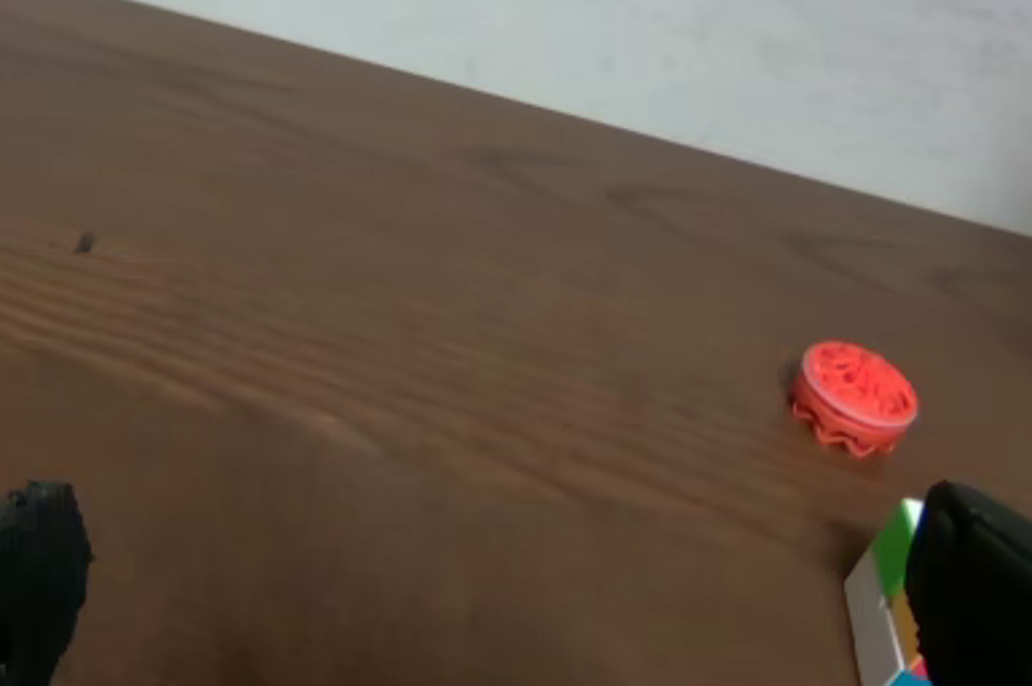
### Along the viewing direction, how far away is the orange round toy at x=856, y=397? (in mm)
Around 377 millimetres.

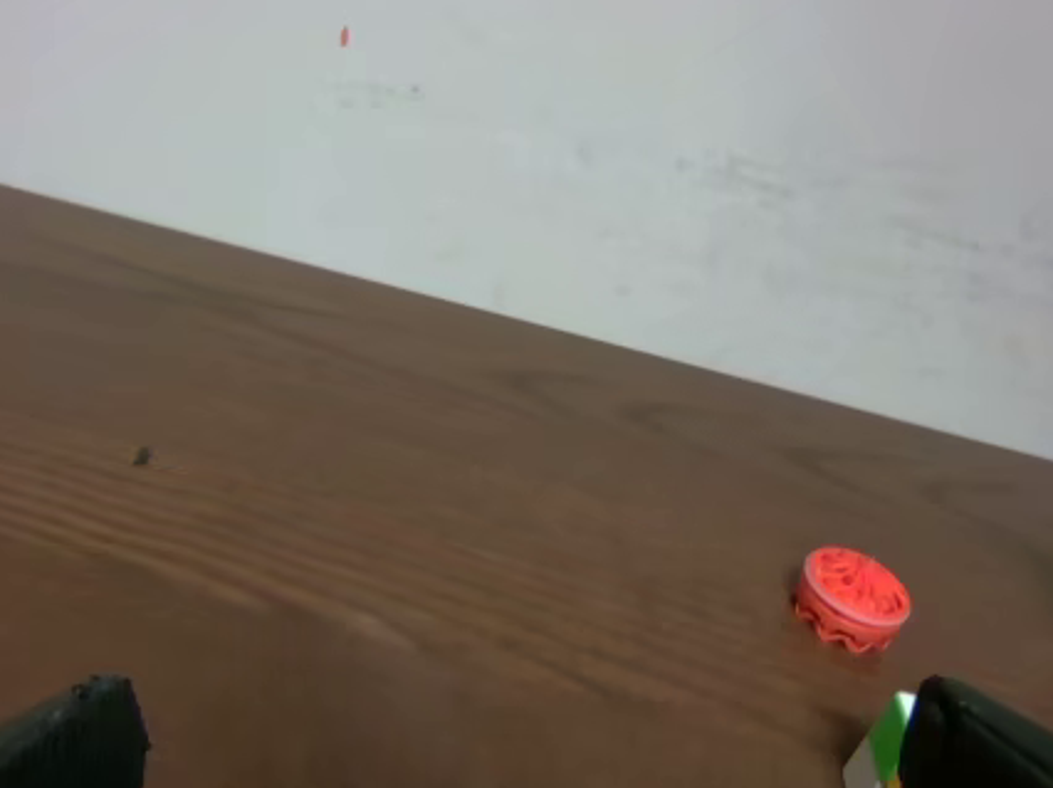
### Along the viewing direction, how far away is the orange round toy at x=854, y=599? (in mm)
Around 375 millimetres.

